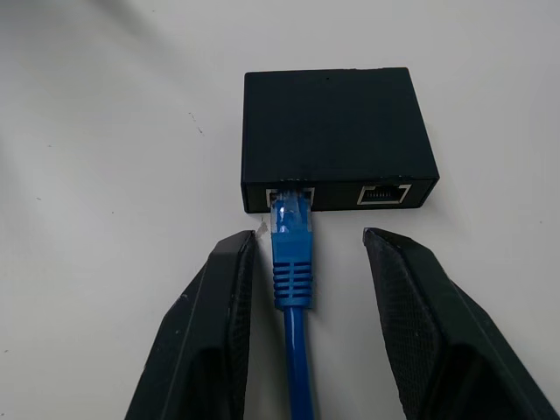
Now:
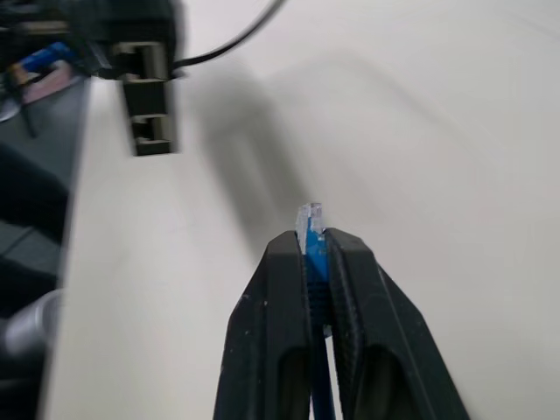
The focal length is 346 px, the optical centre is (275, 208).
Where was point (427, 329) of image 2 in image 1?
on the gripper
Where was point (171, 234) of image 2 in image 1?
out of view
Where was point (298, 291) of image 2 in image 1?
on the gripper
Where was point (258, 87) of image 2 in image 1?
out of view
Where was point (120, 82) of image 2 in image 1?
out of view
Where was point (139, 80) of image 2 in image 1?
out of view
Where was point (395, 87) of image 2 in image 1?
out of view
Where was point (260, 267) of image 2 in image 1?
on the gripper
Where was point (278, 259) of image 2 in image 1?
on the gripper
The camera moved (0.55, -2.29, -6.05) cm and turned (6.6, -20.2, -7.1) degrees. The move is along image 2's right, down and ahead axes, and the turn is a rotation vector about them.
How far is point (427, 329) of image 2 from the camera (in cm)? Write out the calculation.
Same point in image 1: it moves with the camera, so can't triangulate
Estimated depth ≈ 6.4 cm
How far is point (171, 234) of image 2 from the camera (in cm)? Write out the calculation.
Same point in image 1: out of view, so can't triangulate
Estimated depth ≈ 23.5 cm
